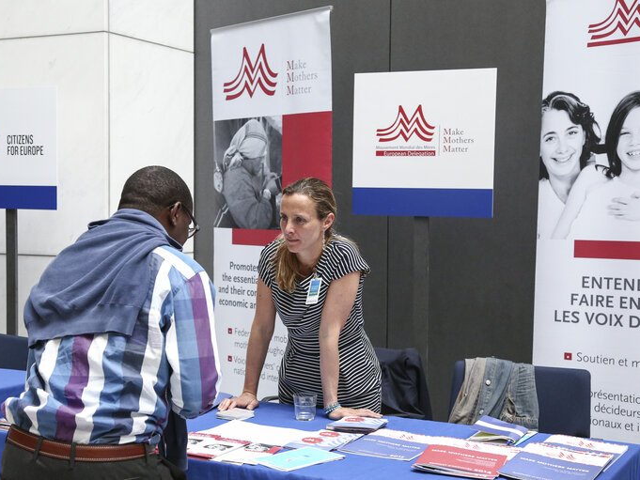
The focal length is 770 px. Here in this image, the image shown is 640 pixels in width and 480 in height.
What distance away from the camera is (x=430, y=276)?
4589 mm

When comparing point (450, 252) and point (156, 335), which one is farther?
point (450, 252)

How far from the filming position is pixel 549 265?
381 centimetres

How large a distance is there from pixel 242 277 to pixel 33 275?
1527mm

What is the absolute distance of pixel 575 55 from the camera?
373 centimetres

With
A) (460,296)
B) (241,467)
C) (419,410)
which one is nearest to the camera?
(241,467)

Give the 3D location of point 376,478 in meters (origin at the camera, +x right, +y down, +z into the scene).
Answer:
(0.14, 0.61, 1.98)

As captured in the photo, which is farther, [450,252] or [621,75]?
[450,252]

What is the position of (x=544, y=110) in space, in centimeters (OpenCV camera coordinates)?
(111, -64, 381)

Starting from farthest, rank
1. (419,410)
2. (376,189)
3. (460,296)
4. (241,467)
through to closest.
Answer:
(460,296)
(376,189)
(419,410)
(241,467)

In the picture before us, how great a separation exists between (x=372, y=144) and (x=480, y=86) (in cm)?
56

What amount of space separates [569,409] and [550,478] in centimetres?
95

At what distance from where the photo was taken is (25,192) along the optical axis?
14.8 ft

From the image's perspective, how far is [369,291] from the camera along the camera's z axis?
482 cm

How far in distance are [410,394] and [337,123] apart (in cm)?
231

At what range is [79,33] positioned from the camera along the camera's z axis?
496 cm

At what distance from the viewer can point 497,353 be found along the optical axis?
4421mm

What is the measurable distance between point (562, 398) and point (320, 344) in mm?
945

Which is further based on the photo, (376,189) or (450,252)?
(450,252)

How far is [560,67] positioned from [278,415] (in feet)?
7.43

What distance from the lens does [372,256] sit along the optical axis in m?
4.81

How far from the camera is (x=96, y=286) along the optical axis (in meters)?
1.69

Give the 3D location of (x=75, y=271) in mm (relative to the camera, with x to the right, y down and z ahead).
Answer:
(-554, 72, 1729)
